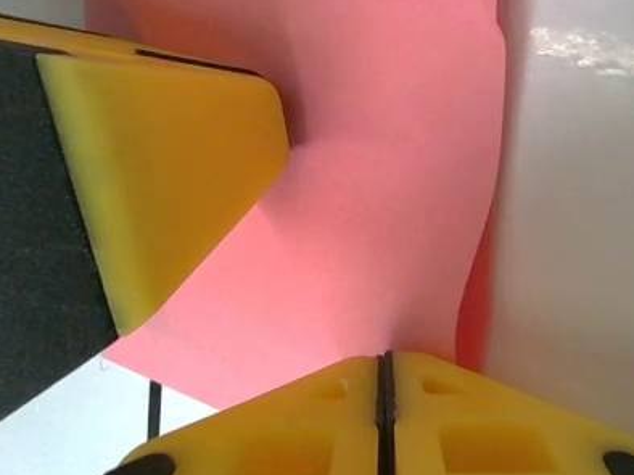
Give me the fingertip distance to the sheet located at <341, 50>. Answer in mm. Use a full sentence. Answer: The separation between the fingertips and the sheet located at <341, 50> measures 52 millimeters.
